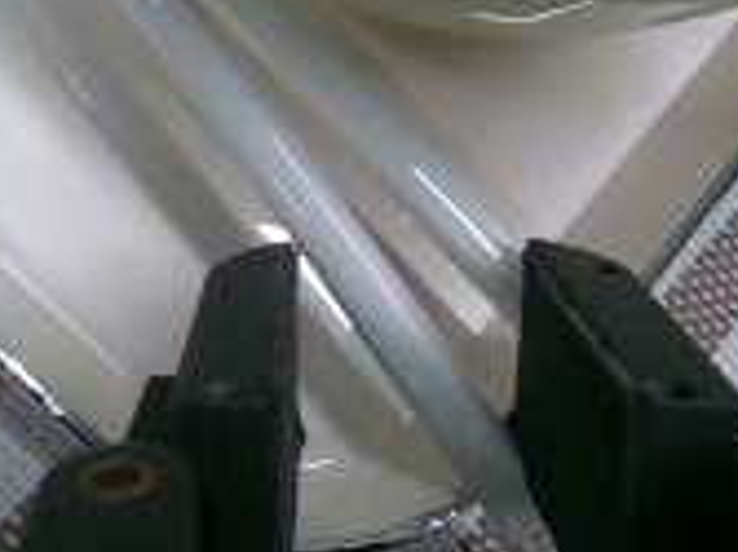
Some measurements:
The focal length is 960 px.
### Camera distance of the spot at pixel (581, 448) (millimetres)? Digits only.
83

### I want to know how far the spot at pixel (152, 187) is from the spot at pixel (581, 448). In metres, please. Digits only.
0.067

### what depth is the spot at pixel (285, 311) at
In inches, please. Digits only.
3.4

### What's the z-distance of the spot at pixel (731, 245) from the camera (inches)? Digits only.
5.8

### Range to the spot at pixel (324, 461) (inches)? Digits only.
4.9

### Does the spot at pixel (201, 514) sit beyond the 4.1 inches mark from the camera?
No.

